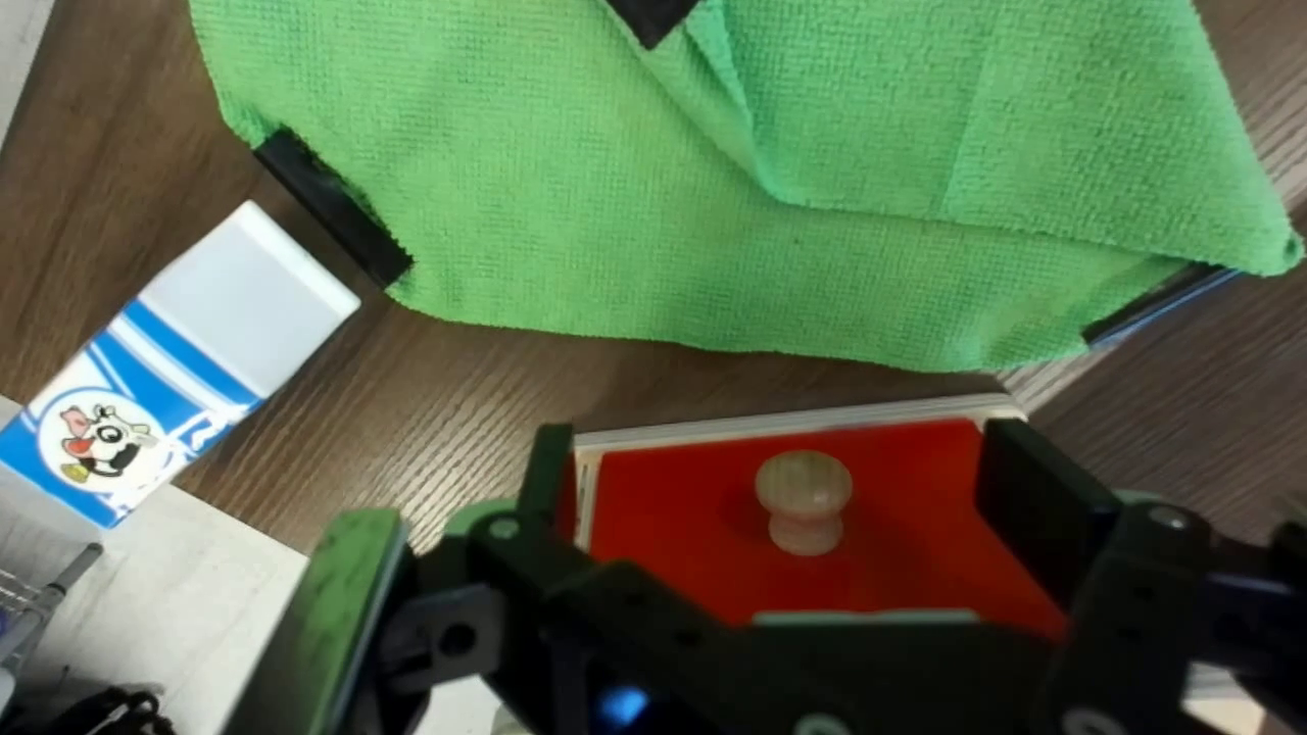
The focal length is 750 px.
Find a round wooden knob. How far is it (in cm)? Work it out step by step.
Location: (805, 489)
Endpoints: (803, 450), (803, 555)
Span in pixels = 555 − 450 = 105 px
True span ≈ 2.6 cm
Depth = focal length × true span / span in pixels = 750 × 2.6 / 105 = 18.6 cm
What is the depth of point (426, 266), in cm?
21.8
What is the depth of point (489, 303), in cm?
22.3
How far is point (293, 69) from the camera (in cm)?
19.2
